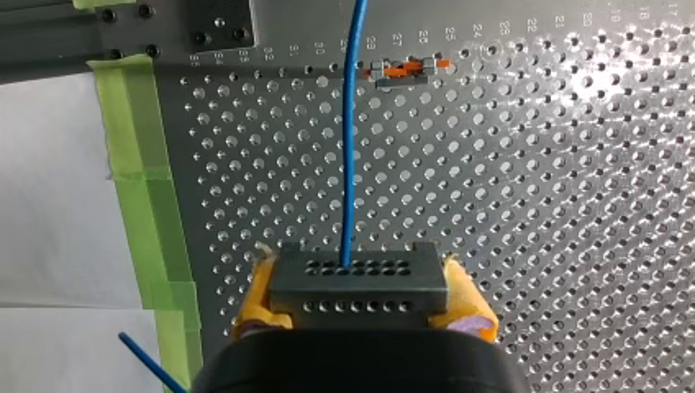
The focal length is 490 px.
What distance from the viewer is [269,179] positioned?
0.41m

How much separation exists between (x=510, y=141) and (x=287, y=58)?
0.614 feet

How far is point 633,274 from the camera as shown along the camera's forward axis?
413 mm

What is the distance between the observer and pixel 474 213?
406mm

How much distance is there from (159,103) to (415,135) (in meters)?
0.21

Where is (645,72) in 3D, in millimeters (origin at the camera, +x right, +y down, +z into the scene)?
(221, -103, 371)

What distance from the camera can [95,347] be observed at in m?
0.47

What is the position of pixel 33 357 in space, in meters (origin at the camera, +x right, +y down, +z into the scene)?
(-0.305, 0.142, 0.477)

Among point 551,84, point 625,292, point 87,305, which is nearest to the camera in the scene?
point 551,84

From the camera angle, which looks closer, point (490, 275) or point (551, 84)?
point (551, 84)

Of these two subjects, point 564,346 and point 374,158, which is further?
point 564,346

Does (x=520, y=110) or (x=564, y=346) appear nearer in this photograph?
(x=520, y=110)

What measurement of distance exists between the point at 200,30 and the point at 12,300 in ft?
1.02

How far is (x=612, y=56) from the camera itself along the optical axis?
1.215ft

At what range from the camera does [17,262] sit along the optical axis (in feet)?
1.48

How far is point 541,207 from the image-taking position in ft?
1.32

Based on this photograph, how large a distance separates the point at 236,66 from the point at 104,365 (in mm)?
309

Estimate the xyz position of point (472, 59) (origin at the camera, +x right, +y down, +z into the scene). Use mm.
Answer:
(94, -115, 377)

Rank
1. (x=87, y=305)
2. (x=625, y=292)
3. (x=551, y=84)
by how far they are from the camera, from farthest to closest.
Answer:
(x=87, y=305), (x=625, y=292), (x=551, y=84)

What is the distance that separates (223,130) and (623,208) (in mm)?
329

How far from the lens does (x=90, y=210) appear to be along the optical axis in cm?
42.9

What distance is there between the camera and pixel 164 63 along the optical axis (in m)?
0.39

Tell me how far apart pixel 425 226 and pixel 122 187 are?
0.26 metres
